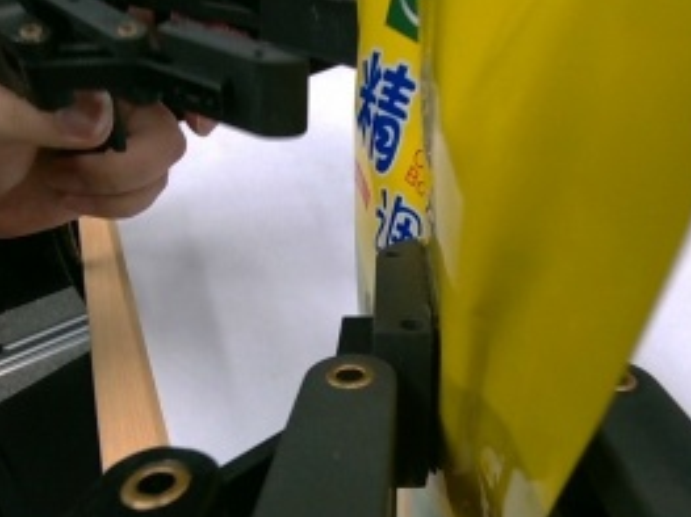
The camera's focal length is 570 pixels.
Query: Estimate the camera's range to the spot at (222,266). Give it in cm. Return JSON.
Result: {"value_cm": 31.6}
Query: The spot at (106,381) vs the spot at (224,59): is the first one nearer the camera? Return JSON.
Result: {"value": false}
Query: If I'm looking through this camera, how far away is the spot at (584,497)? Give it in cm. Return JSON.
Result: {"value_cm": 6.6}
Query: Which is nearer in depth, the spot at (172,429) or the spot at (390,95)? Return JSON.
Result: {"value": "spot at (390,95)"}
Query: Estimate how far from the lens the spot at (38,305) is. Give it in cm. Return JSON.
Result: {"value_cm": 149.5}
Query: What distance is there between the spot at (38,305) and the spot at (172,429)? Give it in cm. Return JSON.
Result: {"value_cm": 143.2}
